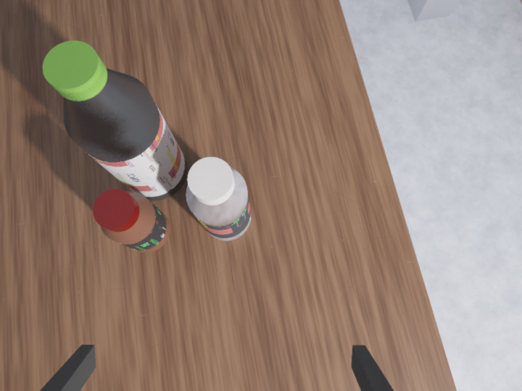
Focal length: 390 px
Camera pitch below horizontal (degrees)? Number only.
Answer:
75
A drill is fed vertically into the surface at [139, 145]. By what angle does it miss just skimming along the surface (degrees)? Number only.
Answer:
0
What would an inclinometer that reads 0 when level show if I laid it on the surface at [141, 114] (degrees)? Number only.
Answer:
64
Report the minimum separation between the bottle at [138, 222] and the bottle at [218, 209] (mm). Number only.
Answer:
31
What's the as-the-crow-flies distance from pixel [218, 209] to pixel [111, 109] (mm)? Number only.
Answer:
94
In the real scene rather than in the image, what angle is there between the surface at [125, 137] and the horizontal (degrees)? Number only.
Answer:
64
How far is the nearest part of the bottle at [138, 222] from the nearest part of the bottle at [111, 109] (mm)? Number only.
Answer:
7
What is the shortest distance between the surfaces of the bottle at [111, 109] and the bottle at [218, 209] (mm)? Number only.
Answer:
30
